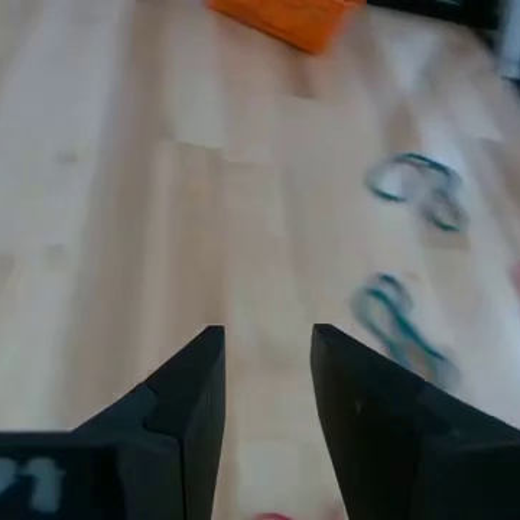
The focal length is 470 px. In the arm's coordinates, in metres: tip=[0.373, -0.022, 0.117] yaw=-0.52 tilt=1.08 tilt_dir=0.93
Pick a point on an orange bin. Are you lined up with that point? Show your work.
Orange bin: pixel (291, 26)
Spot straight below the gripper: (198, 493)
Gap right in the image ≈ 0.063 m
Gap up in the image ≈ 0.393 m
Image right, in the arm's axes = (cos(yaw), sin(yaw)) = (cos(-0.52), sin(-0.52)) = (0.868, -0.497)
Image up, in the arm's axes = (-sin(yaw), cos(yaw)) = (0.497, 0.868)
Move = gap right × image right + gap up × image up = 0.063 × (0.868, -0.497) + 0.393 × (0.497, 0.868) = (0.250, 0.310) m
Goal = tip + move = (0.373, -0.022) + (0.250, 0.310) = (0.623, 0.288) m
Distance to move = √(0.250² + 0.310²) = 0.398 m
Lined up (within 0.02 m)? 0.398 ≥ 0.02, so no
